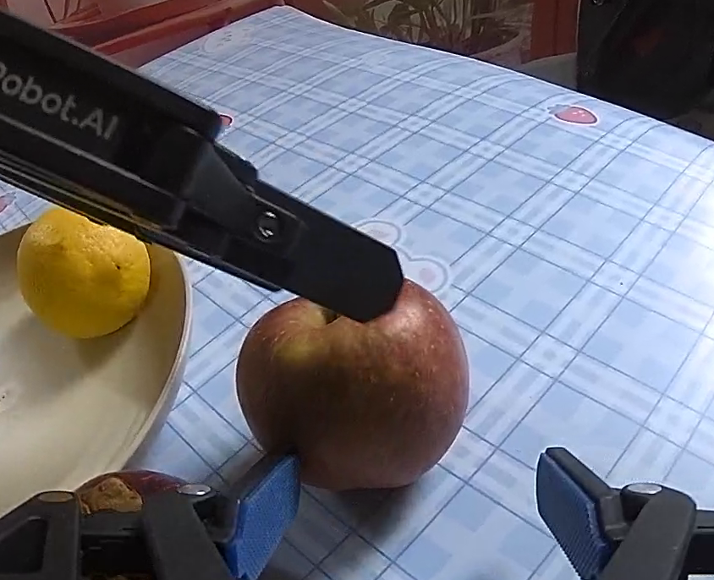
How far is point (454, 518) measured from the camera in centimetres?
18.4

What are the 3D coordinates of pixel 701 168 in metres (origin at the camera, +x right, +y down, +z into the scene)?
(0.180, -0.065, 0.294)

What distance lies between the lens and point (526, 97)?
14.34 inches

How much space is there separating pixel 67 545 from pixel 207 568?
0.020 metres

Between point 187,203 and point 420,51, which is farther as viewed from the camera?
point 420,51

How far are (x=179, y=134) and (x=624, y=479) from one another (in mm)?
165

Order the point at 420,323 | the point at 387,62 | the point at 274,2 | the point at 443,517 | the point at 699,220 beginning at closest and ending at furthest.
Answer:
1. the point at 420,323
2. the point at 443,517
3. the point at 699,220
4. the point at 387,62
5. the point at 274,2

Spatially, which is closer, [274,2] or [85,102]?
[85,102]

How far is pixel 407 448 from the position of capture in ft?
0.509

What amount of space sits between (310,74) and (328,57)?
0.031 metres

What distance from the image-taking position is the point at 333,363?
6.00 inches

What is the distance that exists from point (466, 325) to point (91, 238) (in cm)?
14.7

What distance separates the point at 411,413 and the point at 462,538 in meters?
0.054

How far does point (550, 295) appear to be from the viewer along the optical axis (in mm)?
249

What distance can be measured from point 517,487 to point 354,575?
0.058 meters

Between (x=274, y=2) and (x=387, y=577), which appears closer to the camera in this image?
(x=387, y=577)

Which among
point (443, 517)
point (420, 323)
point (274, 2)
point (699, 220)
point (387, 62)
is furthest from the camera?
point (274, 2)

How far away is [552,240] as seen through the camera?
27.2 cm

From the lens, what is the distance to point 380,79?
40.6 cm

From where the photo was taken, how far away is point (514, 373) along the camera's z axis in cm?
22.4

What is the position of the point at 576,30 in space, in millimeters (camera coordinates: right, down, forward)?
(398, -485, 1053)

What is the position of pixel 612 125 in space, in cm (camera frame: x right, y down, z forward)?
(14.4, -9.5, 33.2)

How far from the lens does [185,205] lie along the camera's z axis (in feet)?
0.362
